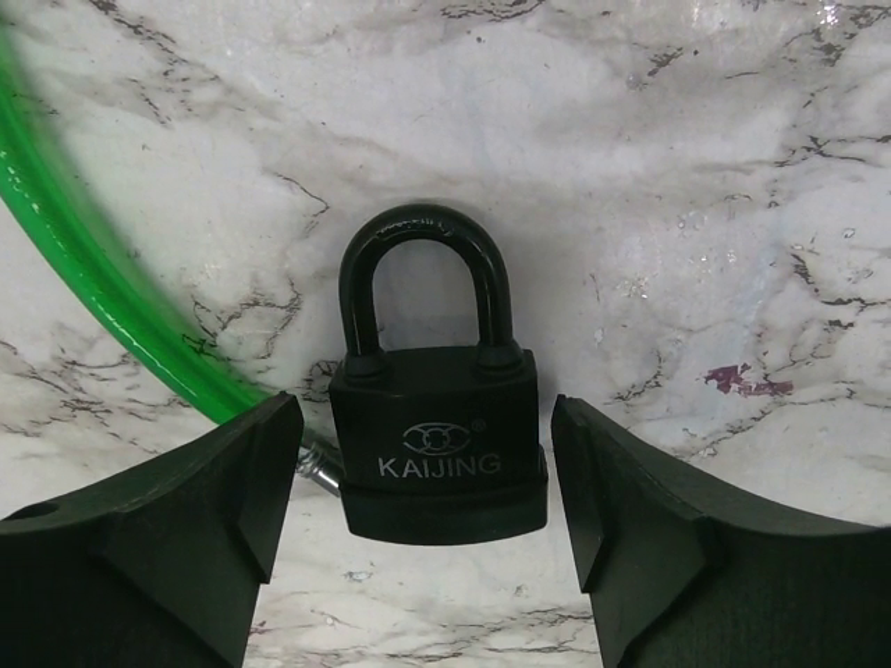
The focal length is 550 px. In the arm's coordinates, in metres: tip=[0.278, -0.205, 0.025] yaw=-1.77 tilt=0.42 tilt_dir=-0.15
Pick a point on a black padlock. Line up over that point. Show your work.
Black padlock: at (435, 446)
Spot straight below the gripper: (425, 409)
Gap right in the image ≈ 0.003 m
Gap up in the image ≈ 0.000 m
Image right, in the arm's axes = (cos(yaw), sin(yaw)) = (cos(-1.77), sin(-1.77)) = (-0.198, -0.980)
Image up, in the arm's axes = (-sin(yaw), cos(yaw)) = (0.980, -0.198)
Move = gap right * image right + gap up * image up = 0.003 * (-0.198, -0.980) + 0.000 * (0.980, -0.198) = (-0.001, -0.003) m
Target = tip + move = (0.278, -0.205) + (-0.001, -0.003) = (0.277, -0.208) m
Distance to move = sqrt((-0.001)^2 + (-0.003)^2) = 0.003 m
Lined up to begin with (within 0.02 m)? 0.003 < 0.02, so yes
